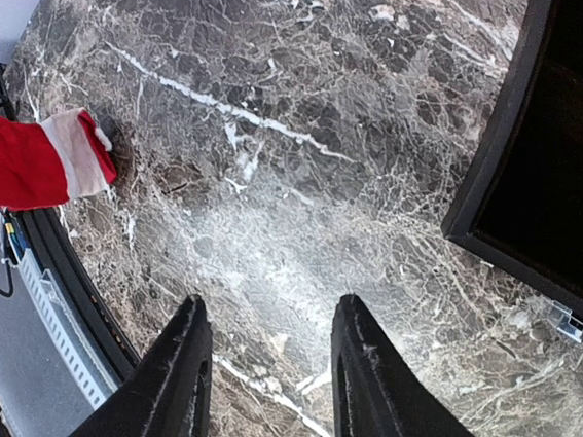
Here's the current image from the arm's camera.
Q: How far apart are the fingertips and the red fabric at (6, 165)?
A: 21.1 centimeters.
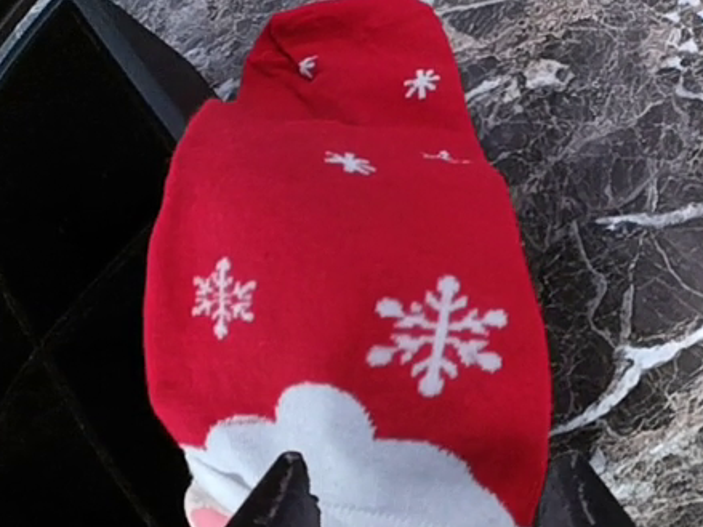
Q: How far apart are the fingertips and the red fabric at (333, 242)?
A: 4.8 centimeters.
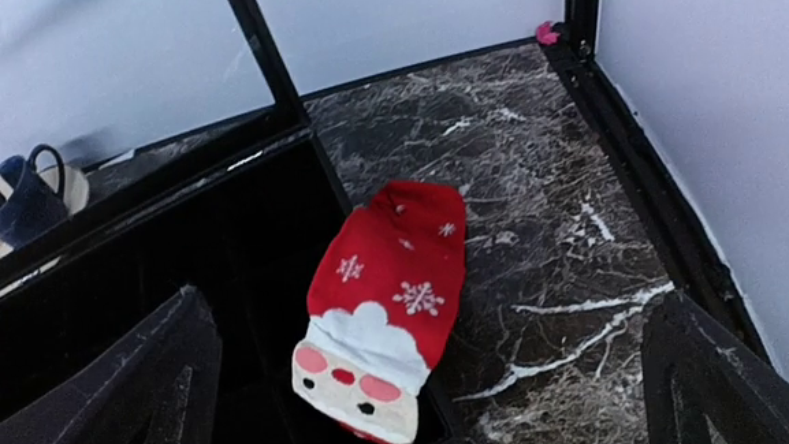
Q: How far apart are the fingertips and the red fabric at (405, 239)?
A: 20.8 centimeters.
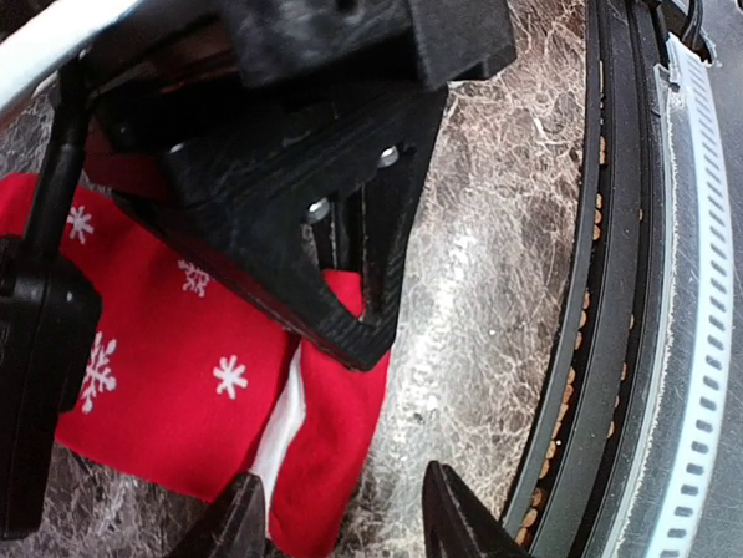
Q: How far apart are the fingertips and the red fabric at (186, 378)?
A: 5.5 centimeters.
